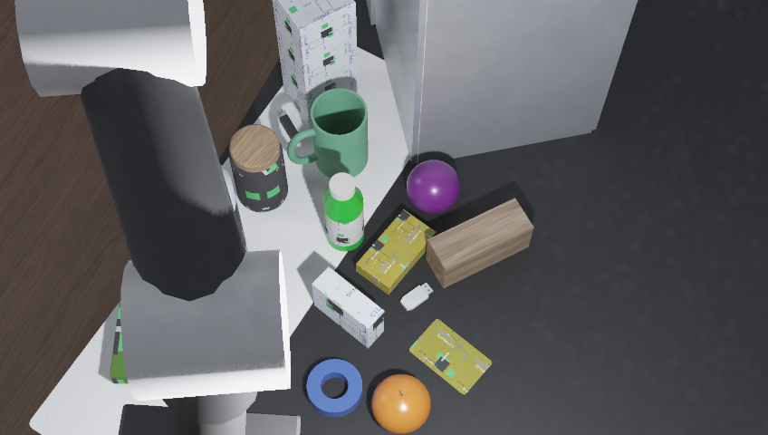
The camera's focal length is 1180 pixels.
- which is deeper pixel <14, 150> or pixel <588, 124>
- Between pixel <14, 150> and pixel <588, 124>, the one lying at greater depth is pixel <14, 150>.
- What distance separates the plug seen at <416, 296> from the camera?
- The scene depth at the plug seen at <416, 296> is 1.4 metres.
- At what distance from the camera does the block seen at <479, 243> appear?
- Looking through the camera, the block seen at <479, 243> is about 1.4 metres away.
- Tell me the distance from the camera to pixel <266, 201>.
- From the lens, pixel <266, 201> is about 1.4 metres away.
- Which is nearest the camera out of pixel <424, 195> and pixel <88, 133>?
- Comparing how far pixel <424, 195> and pixel <88, 133> are from the camera, the nearer is pixel <424, 195>.
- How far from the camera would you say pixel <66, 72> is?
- Pixel <66, 72> is at a depth of 0.7 metres.
